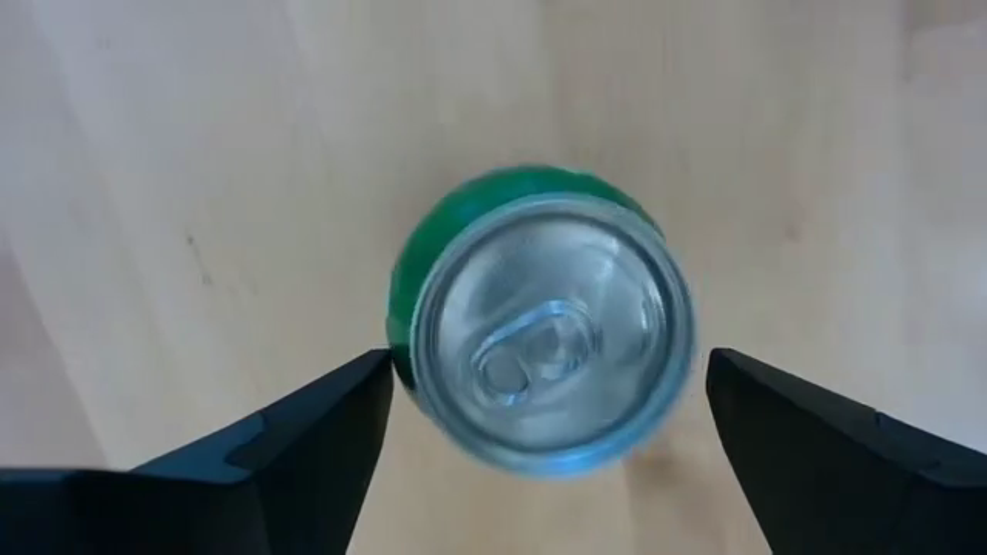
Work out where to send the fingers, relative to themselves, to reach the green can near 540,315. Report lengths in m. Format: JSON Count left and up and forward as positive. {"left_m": 0.002, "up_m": 0.015, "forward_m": -0.005}
